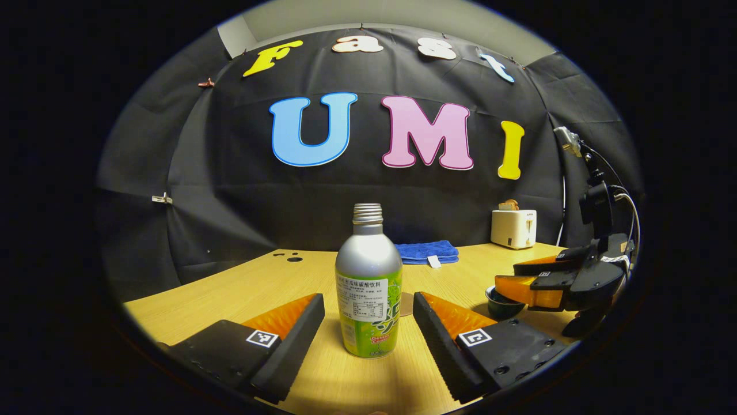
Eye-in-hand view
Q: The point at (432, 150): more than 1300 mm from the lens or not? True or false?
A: False
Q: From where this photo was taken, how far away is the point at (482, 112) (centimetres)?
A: 55.1 cm
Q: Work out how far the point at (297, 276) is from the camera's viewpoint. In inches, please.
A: 16.1 in
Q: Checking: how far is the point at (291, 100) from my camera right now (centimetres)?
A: 50.5 cm
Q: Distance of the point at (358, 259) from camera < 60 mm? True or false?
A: False
